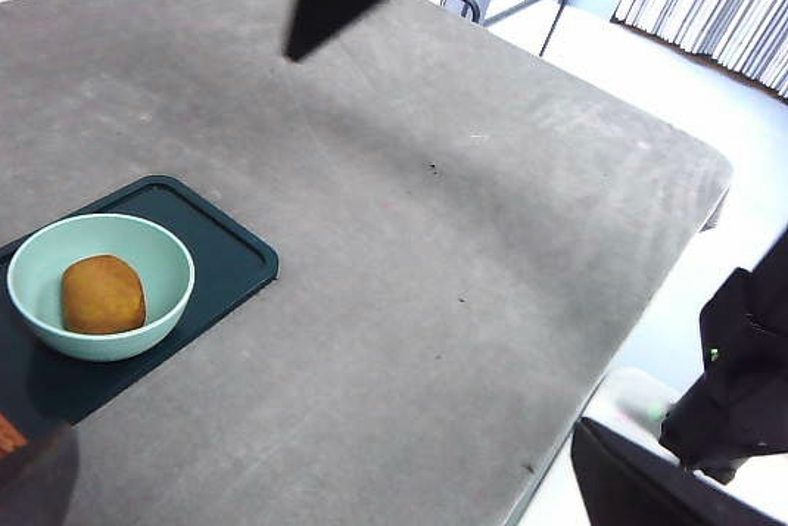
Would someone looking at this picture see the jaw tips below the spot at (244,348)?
yes

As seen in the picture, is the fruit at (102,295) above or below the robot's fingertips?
above

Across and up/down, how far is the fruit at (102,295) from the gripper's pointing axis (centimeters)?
left: 15.6 cm, then down: 10.1 cm

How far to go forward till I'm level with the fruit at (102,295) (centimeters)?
roughly 32.4 cm

